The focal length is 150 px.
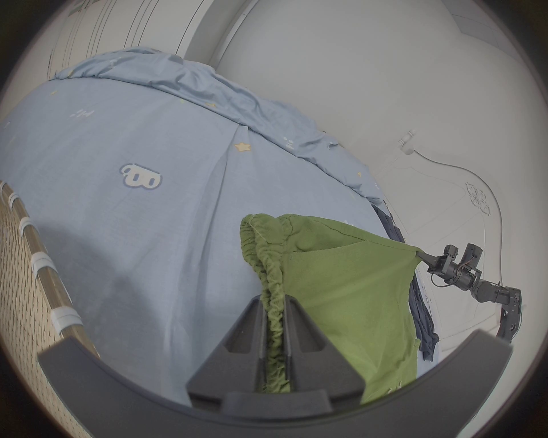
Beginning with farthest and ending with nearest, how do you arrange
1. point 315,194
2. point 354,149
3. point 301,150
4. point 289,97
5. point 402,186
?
point 354,149, point 289,97, point 402,186, point 301,150, point 315,194

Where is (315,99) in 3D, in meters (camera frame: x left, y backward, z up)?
(-0.376, -1.072, 1.070)

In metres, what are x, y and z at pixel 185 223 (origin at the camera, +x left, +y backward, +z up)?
(0.085, -0.130, -0.003)

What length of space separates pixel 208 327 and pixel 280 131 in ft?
1.454

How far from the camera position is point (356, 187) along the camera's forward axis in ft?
1.865

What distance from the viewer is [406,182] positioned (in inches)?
31.71

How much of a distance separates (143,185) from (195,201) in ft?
0.198

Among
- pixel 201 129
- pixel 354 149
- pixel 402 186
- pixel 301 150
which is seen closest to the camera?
pixel 201 129

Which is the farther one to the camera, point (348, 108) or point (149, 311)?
point (348, 108)

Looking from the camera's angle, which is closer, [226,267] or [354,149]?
[226,267]

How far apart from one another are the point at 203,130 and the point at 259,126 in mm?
169

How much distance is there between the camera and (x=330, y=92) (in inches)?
39.90

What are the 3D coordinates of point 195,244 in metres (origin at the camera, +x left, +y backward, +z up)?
(0.072, -0.125, -0.023)

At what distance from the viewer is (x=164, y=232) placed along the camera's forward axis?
11.4cm

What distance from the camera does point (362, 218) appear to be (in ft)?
1.408

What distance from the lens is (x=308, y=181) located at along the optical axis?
0.339 metres

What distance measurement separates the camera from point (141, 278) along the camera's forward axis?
8.4 centimetres

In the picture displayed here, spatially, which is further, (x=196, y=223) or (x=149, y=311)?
(x=196, y=223)

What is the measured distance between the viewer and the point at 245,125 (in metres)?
0.337

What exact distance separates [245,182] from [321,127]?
1.456 metres

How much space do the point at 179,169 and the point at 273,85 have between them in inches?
52.98

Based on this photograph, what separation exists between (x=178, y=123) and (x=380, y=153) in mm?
1449

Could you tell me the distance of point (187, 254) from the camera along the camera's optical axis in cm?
11.6
